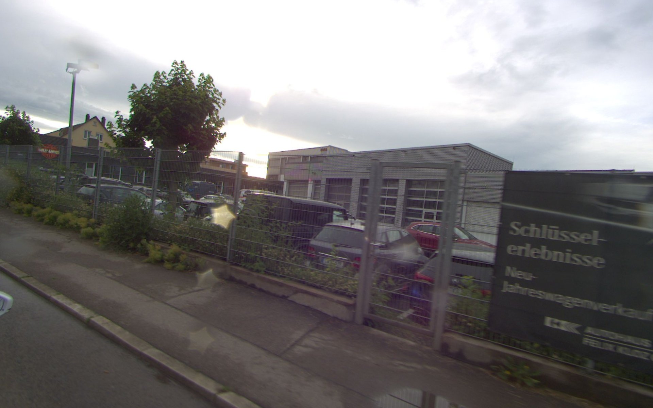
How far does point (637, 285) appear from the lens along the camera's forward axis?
302 centimetres

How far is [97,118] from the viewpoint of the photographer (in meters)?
58.4

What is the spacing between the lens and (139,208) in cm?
711

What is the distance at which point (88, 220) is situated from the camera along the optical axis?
8.70 meters

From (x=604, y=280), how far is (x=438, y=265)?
1.52 m

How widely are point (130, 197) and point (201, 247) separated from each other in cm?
252

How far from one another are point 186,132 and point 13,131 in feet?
61.5

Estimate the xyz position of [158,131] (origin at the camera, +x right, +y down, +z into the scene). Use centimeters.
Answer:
(-504, -234, 997)

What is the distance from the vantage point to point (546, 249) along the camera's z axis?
3428 millimetres

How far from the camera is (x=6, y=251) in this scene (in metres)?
6.03

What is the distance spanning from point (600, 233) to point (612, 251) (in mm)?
187

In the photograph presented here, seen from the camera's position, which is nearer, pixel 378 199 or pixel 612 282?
pixel 612 282

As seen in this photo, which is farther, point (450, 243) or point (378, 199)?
point (378, 199)

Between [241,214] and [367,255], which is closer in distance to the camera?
[367,255]

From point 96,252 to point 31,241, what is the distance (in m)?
1.64

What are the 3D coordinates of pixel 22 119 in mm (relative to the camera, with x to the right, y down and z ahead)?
(-19218, -5665, 21114)

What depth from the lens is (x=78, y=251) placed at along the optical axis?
6.65m

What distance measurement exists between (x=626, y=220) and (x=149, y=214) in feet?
25.1

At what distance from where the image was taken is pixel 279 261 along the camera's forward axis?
5792mm

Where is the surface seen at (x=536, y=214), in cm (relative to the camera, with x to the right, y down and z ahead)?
(215, 1, 345)

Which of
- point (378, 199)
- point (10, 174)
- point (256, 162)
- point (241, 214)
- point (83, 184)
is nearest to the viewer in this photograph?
point (378, 199)

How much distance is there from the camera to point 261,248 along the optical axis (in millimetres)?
5690

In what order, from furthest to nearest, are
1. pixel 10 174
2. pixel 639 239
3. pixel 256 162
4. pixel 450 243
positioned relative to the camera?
pixel 10 174 > pixel 256 162 > pixel 450 243 > pixel 639 239
